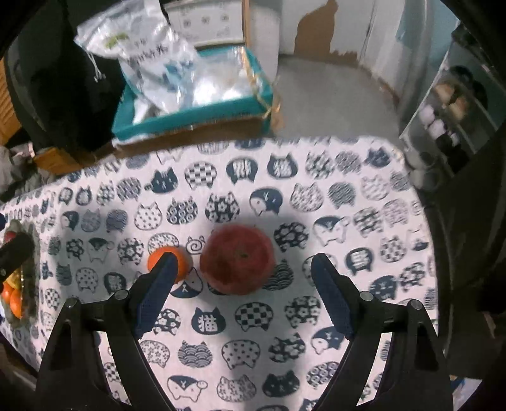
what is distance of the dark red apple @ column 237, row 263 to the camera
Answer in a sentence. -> In this image, the depth of the dark red apple @ column 237, row 263 is roughly 6.1 in.
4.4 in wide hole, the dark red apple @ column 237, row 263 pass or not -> yes
